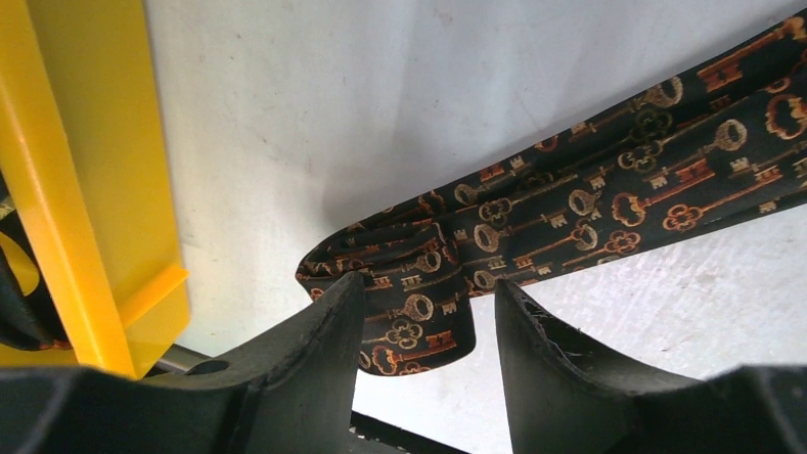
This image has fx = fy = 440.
[INFO] the yellow plastic tray @ [79, 131] distance from lens: 5.2 inches
[INFO] the yellow plastic tray @ [79, 131] offset from gripper (L/R): 4.1 inches to the left
[INFO] the fabric @ [729, 144] fingertip range: 3.9 inches
